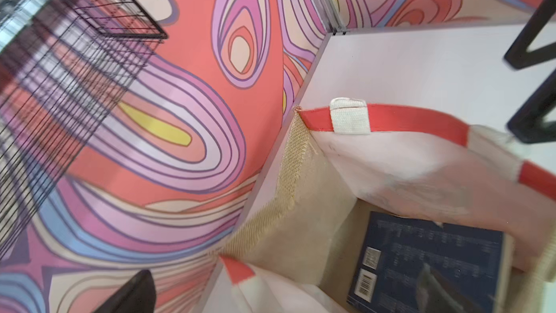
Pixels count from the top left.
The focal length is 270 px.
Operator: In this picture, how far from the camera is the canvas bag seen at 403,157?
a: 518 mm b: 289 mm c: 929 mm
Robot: b: 289 mm
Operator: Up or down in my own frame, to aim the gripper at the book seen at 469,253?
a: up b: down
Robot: b: down
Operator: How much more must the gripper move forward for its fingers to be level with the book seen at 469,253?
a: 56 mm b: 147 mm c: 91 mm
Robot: b: 147 mm
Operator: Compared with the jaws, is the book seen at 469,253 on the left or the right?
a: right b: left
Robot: a: right
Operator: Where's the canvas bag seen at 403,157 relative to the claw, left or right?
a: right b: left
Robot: a: right
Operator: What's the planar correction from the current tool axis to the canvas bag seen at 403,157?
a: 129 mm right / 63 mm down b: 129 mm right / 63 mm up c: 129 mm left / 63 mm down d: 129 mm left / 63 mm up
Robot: a: 129 mm right / 63 mm down
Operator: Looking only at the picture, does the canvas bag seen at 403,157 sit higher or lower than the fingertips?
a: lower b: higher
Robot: b: higher
